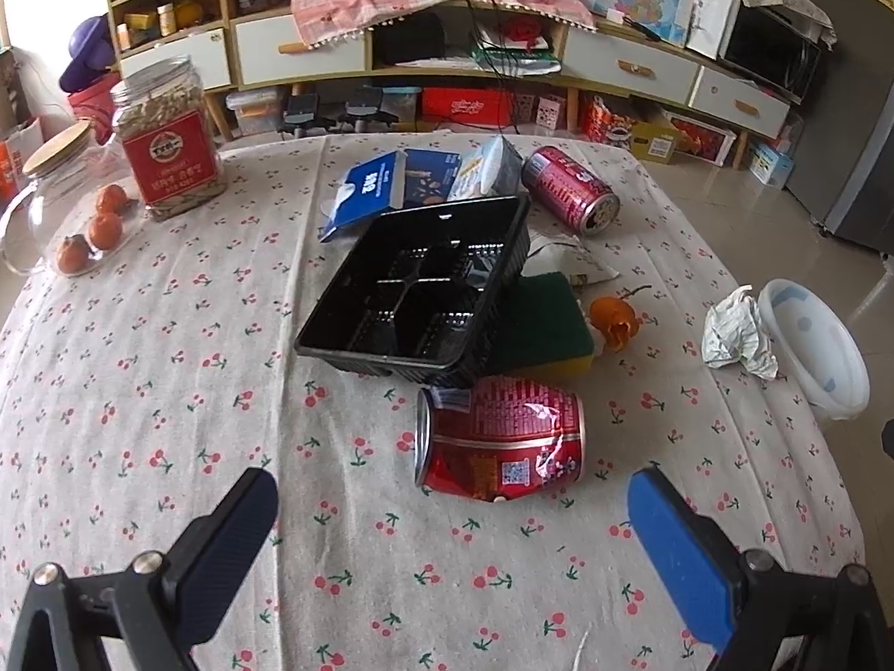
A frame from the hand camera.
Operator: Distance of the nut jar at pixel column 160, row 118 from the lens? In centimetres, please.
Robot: around 25.8cm
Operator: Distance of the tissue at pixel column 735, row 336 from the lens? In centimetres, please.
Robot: around 22.9cm
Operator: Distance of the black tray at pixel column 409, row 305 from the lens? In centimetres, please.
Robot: around 22.1cm
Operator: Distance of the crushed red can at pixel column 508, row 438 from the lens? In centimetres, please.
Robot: around 20.5cm
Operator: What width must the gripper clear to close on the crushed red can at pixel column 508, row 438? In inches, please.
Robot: around 3.1in
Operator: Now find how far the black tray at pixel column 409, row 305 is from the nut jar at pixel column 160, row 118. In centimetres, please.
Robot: around 29.7cm
